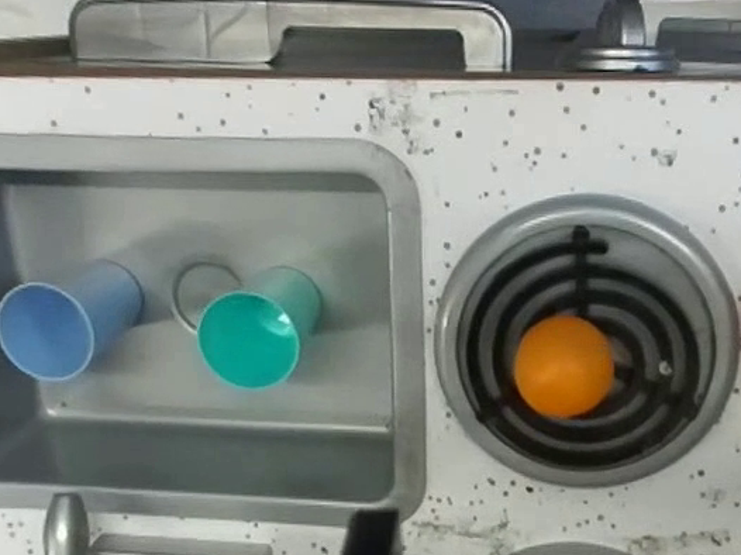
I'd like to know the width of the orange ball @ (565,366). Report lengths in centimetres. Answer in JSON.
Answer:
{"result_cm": 4.4}
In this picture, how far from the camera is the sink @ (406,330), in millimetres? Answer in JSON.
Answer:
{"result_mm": 483}
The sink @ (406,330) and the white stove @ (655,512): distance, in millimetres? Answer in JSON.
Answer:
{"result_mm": 148}
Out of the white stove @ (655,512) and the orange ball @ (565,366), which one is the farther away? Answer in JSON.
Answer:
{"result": "white stove"}
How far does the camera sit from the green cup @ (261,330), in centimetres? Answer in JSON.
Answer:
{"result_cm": 49.6}
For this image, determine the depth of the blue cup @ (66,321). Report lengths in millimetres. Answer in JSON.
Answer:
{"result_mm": 505}
